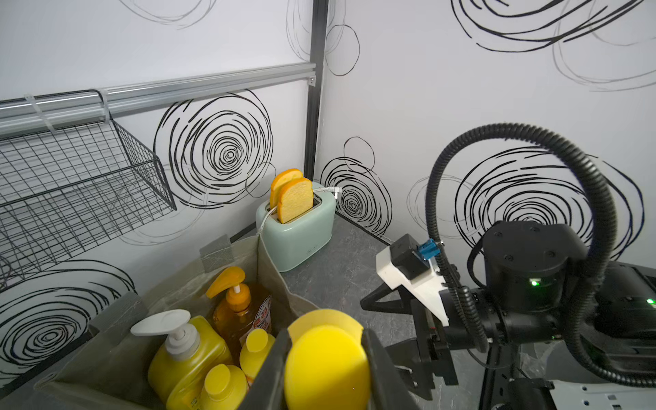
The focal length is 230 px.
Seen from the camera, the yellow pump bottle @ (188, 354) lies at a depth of 27.8 cm.
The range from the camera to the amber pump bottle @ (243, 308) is 35.2 cm.
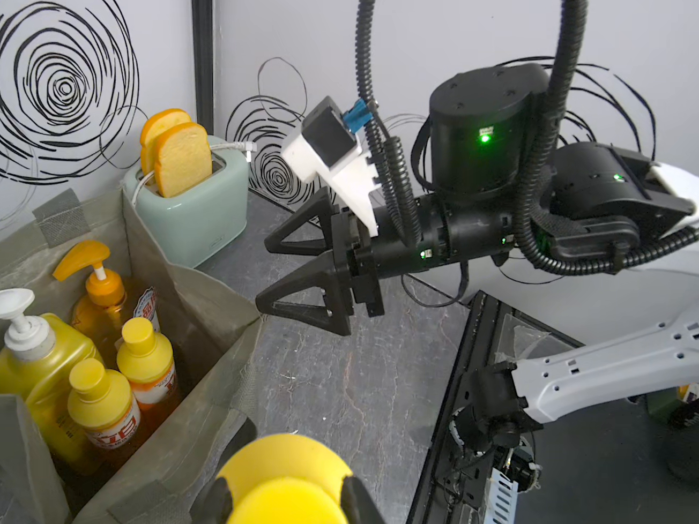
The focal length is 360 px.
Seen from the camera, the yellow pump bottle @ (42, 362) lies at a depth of 27.3 cm.
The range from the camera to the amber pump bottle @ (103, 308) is 34.6 cm.
